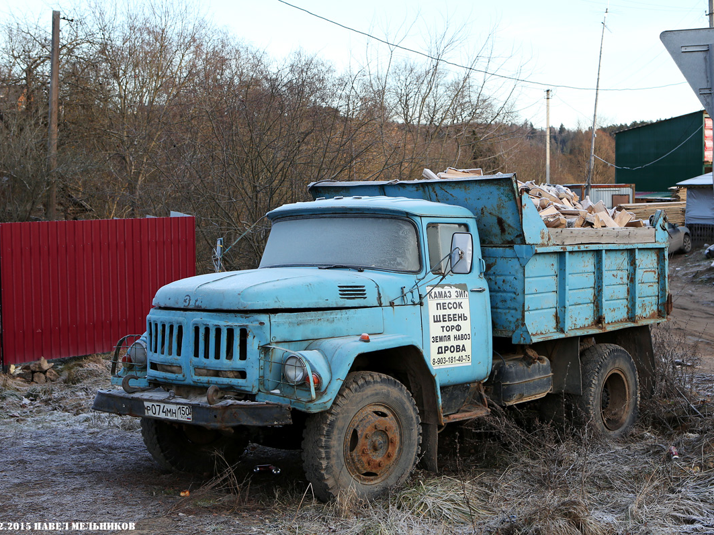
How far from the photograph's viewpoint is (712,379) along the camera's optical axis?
8911 mm

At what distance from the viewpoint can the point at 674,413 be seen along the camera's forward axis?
7.18 metres

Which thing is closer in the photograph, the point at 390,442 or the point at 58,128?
the point at 390,442

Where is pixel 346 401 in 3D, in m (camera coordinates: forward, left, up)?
(4.77, 0.07, -0.89)

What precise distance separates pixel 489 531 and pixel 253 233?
950 centimetres

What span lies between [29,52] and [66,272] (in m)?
15.4

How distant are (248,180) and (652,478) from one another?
9830mm

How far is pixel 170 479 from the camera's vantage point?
556cm

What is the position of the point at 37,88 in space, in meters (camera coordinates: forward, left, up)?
(22.15, 9.75, 5.47)

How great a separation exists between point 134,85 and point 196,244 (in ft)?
31.8

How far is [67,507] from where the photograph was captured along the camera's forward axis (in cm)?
481

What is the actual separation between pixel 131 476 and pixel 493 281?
3.37 metres

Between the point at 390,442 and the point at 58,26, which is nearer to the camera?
the point at 390,442

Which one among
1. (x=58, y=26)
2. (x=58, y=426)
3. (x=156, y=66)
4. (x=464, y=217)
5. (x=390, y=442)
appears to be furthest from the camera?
(x=156, y=66)

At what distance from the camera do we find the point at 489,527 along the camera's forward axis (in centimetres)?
431

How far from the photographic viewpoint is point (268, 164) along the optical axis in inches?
527

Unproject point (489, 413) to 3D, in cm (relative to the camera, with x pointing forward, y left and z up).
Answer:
(598, -111, -122)

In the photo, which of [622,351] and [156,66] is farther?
[156,66]

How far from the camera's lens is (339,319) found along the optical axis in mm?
5012

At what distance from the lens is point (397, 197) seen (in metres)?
6.72

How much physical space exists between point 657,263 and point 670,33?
2897mm

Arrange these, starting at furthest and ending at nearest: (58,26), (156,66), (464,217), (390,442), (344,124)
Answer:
(156,66)
(58,26)
(344,124)
(464,217)
(390,442)

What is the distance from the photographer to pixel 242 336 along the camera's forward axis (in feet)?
15.5
